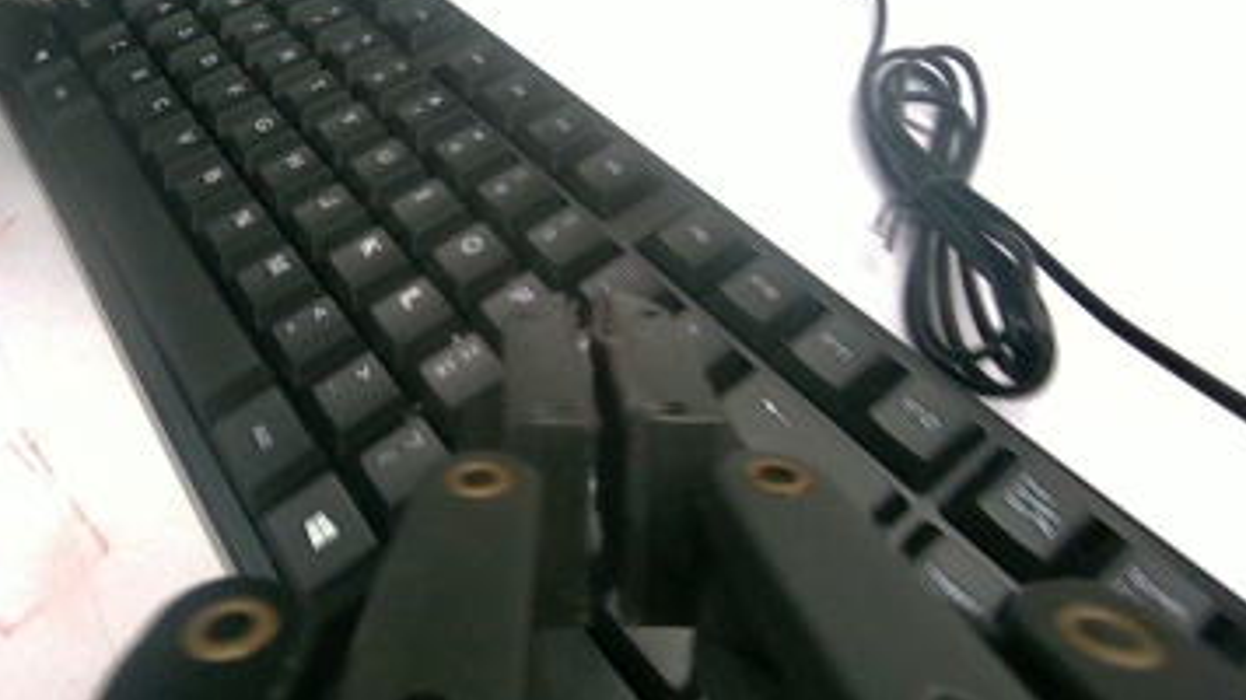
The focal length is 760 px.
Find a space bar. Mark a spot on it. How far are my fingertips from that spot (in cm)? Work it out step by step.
Where the fingertips would meet: at (573, 358), depth ≈ 11.2 cm
Space bar: at (211, 358), depth ≈ 15.9 cm
Ahead = object depth - fingertip depth = 15.9 - 11.2 = 4.7 cm
Right of the fingertips ≈ -7.2 cm
Down from the fingertips ≈ 0.3 cm
Total distance = √(ahead² + right² + down²) = √(4.7² + (-7.2)² + 0.3²) = 8.6 cm
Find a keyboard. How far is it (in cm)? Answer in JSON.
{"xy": [337, 183], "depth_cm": 18.6}
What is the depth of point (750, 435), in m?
0.138
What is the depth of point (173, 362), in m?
0.161
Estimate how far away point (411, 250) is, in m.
0.176
